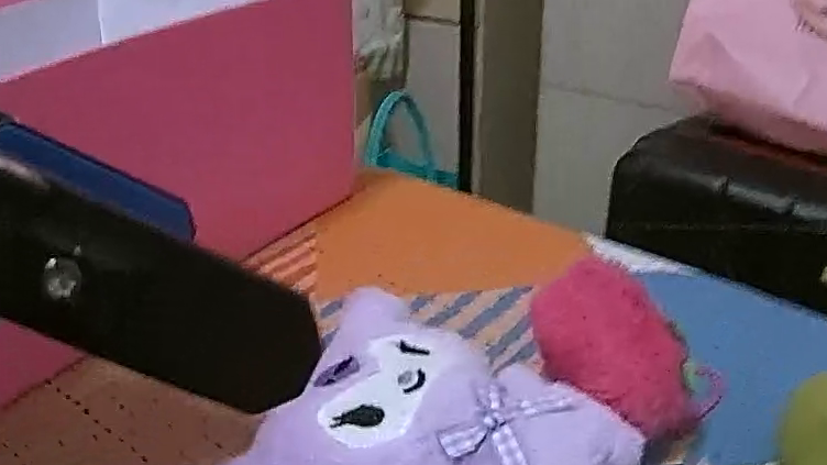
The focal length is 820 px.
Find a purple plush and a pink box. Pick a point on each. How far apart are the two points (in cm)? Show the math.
Purple plush: at (400, 434), depth ≈ 20.9 cm
Pink box: at (206, 77), depth ≈ 29.6 cm
Difference across the image ≈ 14.2 cm
Depth difference = 29.6 - 20.9 = 8.7 cm
Straight-line distance = √(difference across the image² + depth difference²) = √(14.2² + 8.7²) = 16.7 cm
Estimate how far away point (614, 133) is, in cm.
107.6
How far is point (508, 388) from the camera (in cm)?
22.3
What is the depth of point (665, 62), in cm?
99.1
